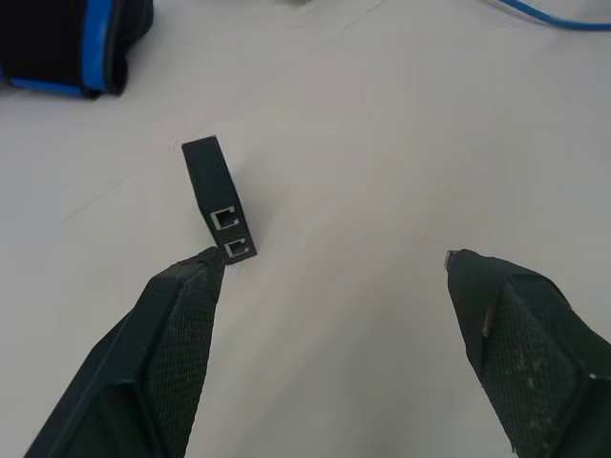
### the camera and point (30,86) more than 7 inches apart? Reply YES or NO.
YES

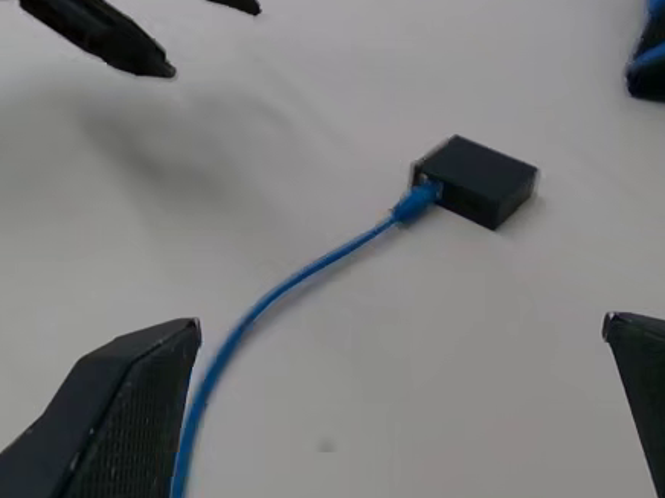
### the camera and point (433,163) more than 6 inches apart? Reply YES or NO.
YES

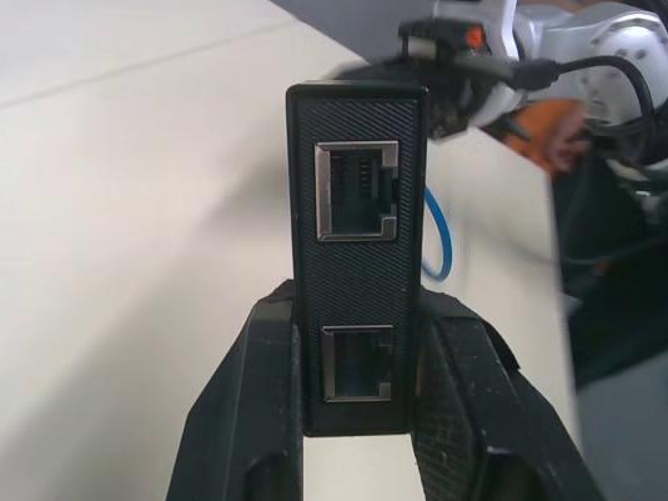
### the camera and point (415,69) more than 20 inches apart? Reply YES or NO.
NO

